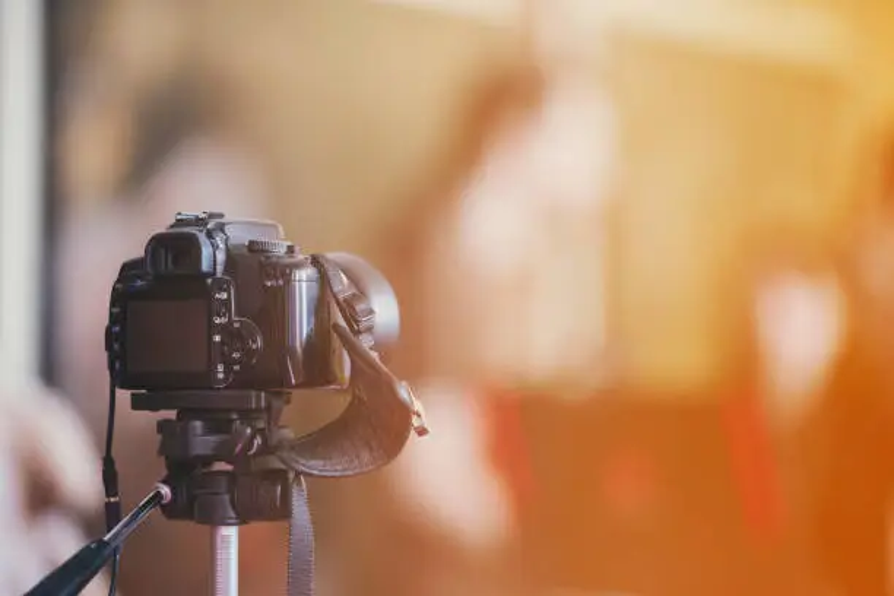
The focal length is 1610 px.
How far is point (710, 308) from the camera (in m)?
1.034
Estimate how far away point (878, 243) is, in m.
0.997
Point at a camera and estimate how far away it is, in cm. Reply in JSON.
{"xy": [240, 311], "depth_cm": 87.9}
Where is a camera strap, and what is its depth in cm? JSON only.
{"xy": [365, 408], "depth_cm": 88.0}
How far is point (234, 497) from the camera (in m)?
0.881
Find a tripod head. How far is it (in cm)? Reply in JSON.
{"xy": [222, 455], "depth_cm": 87.5}
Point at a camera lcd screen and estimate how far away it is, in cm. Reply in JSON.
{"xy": [167, 336], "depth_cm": 87.5}
